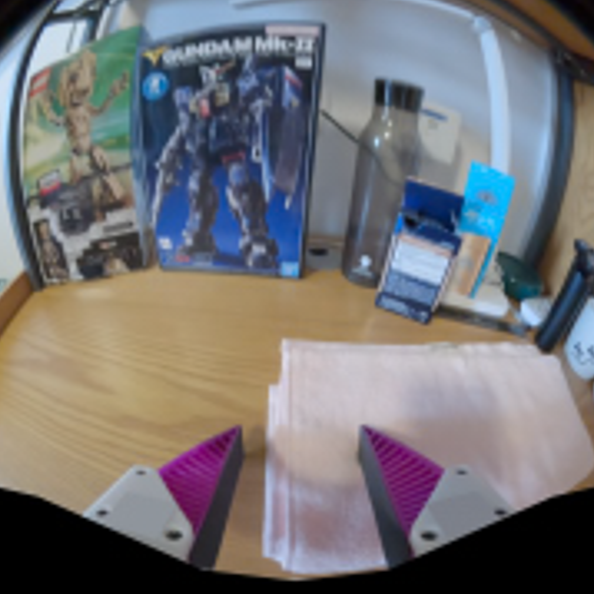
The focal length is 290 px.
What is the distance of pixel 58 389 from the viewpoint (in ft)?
0.652

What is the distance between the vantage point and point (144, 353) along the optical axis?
0.823 feet

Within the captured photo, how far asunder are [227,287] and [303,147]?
0.183m

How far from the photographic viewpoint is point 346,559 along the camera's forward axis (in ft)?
0.385

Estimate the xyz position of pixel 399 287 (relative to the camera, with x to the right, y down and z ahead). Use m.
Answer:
(0.111, -0.012, 0.302)

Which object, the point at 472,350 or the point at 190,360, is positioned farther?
the point at 472,350

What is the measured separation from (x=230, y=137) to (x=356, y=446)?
11.63 inches

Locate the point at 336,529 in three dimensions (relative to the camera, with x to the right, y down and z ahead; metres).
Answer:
(0.025, 0.143, 0.135)

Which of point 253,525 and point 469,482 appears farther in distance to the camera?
point 253,525

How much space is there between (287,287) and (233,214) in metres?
0.107

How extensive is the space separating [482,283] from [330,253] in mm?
230

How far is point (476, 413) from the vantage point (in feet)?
0.678

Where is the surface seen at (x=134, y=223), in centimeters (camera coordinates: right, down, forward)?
(-21.1, -9.9, 32.8)

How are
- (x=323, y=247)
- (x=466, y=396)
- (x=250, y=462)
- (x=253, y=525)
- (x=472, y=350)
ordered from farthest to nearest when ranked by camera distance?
(x=323, y=247), (x=472, y=350), (x=466, y=396), (x=250, y=462), (x=253, y=525)

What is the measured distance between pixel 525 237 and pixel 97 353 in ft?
2.405

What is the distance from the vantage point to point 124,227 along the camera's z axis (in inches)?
12.78

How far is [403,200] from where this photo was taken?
28.6 cm

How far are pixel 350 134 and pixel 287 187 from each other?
0.144 metres

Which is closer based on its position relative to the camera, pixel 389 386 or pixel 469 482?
pixel 469 482

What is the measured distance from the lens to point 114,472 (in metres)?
0.152

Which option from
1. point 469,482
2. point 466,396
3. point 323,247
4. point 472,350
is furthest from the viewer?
point 323,247

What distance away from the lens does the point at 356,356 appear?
258 mm

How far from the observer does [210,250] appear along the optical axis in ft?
1.117
